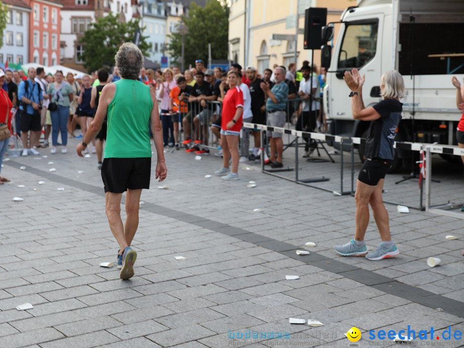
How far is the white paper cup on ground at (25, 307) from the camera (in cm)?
493.0
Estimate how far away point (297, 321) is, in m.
4.633
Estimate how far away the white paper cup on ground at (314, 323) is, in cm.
459.0
